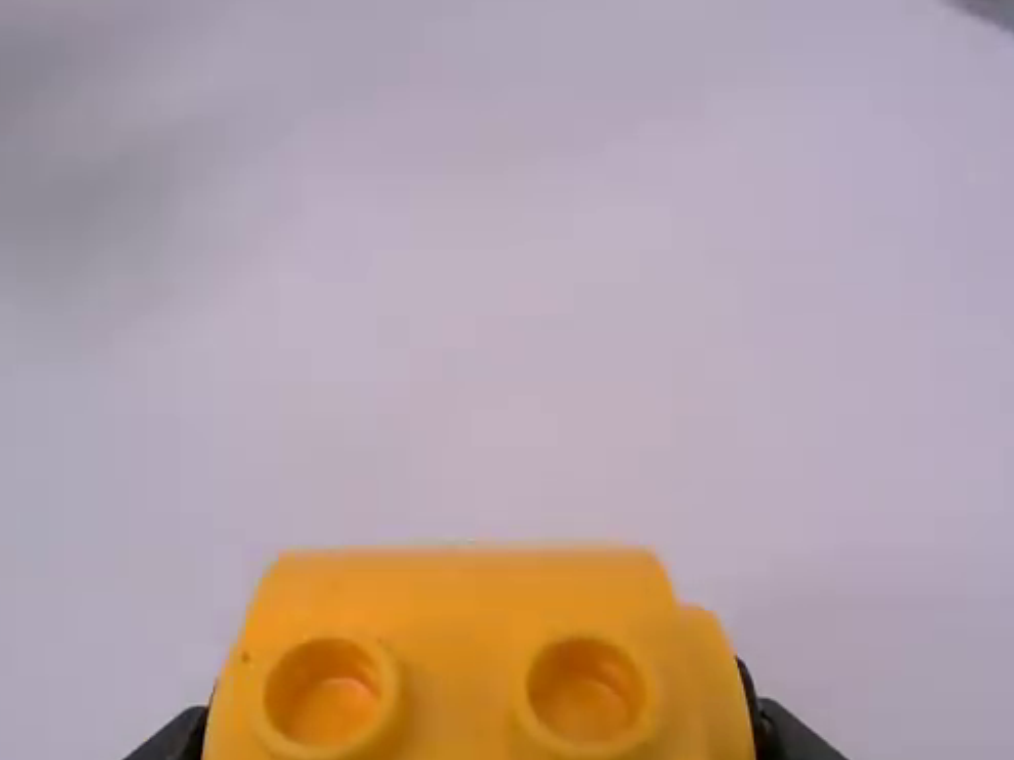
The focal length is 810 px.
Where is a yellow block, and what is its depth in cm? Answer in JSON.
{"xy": [468, 742], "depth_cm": 6.8}
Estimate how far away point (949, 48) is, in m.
0.273
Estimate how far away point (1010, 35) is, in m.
0.274
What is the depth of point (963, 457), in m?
0.183
